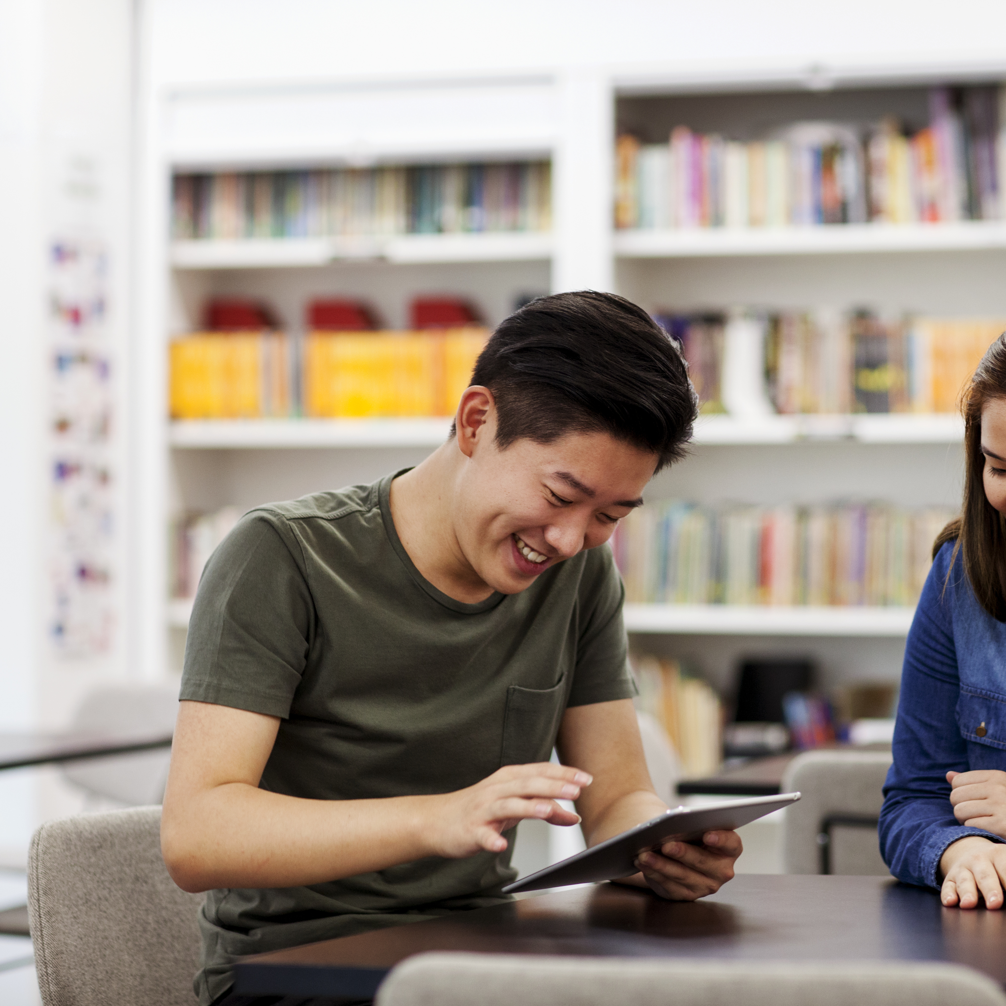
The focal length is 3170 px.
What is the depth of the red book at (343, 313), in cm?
550.2
